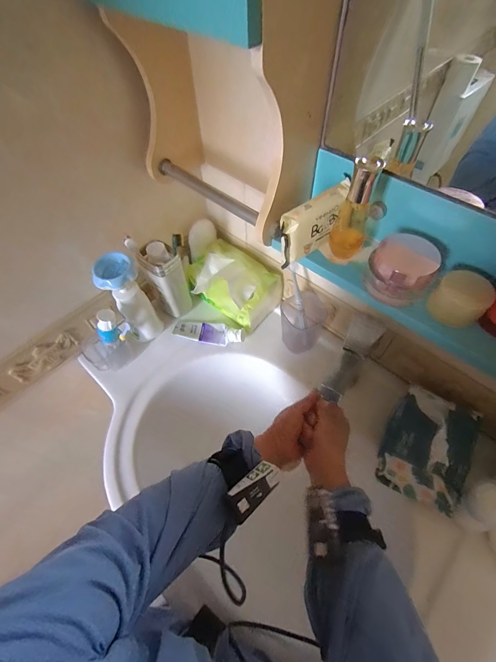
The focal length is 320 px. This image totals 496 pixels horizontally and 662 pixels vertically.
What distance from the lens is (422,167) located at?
1.579 meters

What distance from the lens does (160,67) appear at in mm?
419

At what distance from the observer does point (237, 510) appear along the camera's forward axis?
0.342 metres

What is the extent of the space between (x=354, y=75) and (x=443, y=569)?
0.641 meters

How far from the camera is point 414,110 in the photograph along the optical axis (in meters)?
1.039

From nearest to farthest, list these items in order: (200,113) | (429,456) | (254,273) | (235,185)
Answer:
1. (429,456)
2. (200,113)
3. (235,185)
4. (254,273)

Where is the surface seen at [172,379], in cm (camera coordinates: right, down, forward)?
(-14.5, 9.3, 61.5)

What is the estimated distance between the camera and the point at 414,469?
17.99 inches

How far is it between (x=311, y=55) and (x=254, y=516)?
59.7 cm

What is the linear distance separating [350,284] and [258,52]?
244 mm

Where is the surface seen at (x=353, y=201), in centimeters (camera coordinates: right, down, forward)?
(11.3, -13.8, 34.2)

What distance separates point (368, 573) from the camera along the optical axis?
0.321 m

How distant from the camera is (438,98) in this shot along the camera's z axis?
1.378m

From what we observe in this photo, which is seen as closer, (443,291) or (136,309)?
(443,291)

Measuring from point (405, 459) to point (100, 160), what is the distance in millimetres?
668

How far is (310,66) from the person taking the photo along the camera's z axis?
306 mm

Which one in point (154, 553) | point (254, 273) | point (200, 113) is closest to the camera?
point (154, 553)

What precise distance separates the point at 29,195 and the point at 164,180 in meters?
0.200

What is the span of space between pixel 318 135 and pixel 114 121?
0.337 metres

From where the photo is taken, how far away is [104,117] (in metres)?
0.491

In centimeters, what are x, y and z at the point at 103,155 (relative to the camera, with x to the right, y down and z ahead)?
(-23.6, -28.7, 52.3)

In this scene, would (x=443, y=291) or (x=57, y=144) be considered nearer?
(x=443, y=291)
